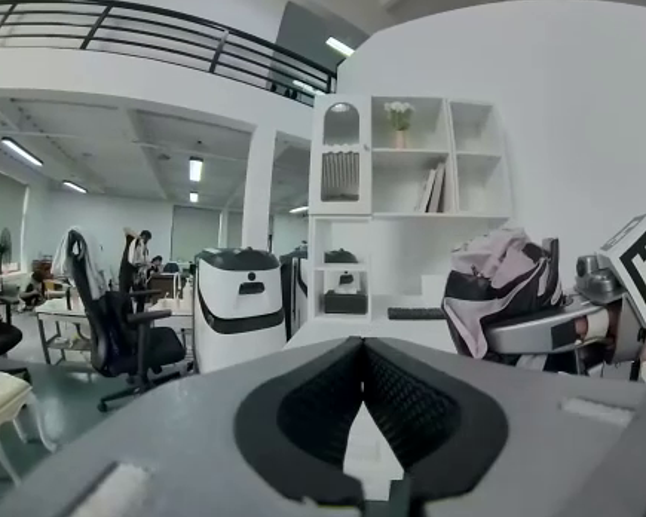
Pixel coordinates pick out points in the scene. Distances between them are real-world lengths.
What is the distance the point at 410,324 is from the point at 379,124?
104.1 cm

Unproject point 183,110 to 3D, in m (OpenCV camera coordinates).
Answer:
(-1.396, -1.363, 1.750)

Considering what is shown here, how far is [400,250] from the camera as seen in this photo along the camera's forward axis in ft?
5.410

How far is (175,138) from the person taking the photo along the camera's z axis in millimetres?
2710

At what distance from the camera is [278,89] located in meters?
2.360

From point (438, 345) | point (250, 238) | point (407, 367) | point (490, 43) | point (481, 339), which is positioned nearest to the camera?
point (407, 367)

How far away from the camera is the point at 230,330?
133.6 centimetres

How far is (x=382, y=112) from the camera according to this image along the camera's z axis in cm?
100.1

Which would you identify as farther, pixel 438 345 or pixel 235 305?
pixel 235 305

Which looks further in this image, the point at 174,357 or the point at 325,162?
the point at 174,357

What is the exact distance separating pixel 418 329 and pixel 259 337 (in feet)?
3.250

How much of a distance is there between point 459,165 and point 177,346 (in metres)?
2.022

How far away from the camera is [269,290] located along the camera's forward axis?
147.6cm

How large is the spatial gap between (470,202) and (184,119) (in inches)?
123.73

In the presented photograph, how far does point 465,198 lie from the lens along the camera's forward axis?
1128 mm

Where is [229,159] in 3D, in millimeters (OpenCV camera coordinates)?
(-1543, -1547, 3327)

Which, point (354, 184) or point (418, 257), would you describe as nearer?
point (354, 184)

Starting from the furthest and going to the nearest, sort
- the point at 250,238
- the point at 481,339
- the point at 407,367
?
1. the point at 250,238
2. the point at 481,339
3. the point at 407,367

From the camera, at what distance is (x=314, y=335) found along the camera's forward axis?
88.6 cm

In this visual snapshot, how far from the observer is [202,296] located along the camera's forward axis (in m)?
1.374

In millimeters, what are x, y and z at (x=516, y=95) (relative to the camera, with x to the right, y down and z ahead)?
(1055, -894, 770)

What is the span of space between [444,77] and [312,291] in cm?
173.0

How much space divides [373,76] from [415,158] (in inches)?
62.76
